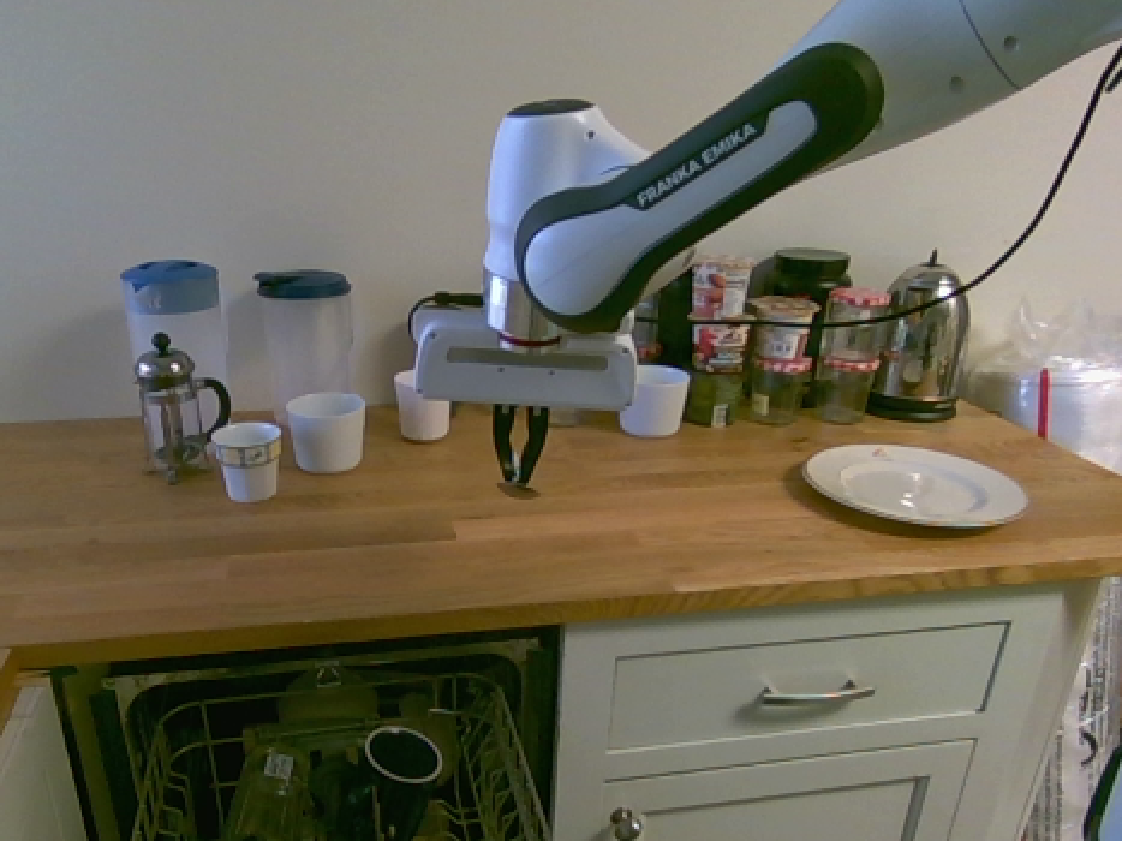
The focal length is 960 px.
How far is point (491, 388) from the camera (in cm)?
86.3
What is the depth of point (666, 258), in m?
0.630
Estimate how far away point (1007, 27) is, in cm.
51.7
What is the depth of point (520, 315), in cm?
79.6
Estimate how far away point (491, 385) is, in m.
0.862
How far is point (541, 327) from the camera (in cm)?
80.1
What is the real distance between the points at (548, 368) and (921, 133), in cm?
34.8
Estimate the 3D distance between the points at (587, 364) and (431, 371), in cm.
13.8
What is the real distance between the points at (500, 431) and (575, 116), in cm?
28.6
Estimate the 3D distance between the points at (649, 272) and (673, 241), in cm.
2.8
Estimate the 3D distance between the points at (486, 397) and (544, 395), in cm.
5.2
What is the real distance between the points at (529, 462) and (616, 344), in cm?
14.7
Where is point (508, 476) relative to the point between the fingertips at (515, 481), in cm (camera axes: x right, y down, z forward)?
-0.8, -0.4, -1.6
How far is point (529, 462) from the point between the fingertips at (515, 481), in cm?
3.4
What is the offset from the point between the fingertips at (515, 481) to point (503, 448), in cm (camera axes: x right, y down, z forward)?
-1.4, -3.0, -3.3
